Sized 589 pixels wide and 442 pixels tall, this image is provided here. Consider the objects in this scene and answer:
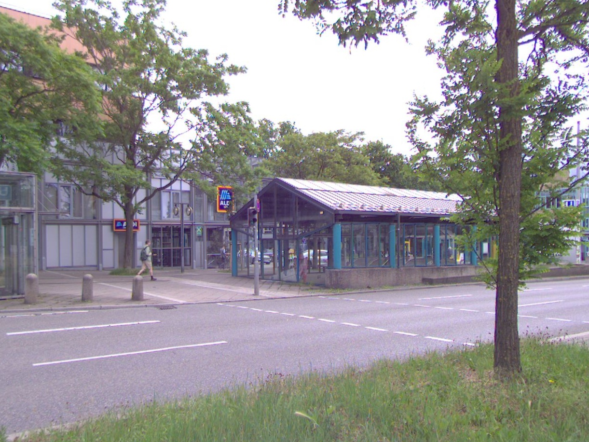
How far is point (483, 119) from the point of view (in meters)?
4.87

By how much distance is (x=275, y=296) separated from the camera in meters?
15.5

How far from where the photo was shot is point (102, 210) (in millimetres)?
28661

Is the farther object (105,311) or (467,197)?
(105,311)

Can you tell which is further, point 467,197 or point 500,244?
point 467,197

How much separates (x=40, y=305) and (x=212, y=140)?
14112 mm

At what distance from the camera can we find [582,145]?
16.5ft

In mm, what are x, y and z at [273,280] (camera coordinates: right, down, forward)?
(-929, 2468, 20416)

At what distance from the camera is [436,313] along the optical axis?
36.0ft

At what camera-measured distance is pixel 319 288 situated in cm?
1740

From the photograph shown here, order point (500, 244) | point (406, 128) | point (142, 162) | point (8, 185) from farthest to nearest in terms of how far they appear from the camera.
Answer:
point (142, 162), point (8, 185), point (406, 128), point (500, 244)

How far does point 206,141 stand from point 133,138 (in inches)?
232

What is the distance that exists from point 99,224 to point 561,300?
2431cm

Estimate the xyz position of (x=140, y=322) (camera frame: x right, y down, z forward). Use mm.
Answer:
(-3094, 1958, 9211)

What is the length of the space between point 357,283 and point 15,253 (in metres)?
12.5

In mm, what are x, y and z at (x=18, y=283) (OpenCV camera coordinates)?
(-8334, 1824, 13531)

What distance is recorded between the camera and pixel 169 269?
85.7 ft

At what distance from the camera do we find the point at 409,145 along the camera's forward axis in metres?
5.17

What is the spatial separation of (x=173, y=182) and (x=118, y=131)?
30.5 feet

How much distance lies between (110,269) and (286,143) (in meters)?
14.4

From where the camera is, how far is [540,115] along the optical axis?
458cm

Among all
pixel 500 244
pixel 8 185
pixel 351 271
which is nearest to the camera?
pixel 500 244

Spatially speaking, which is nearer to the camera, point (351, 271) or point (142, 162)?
point (351, 271)
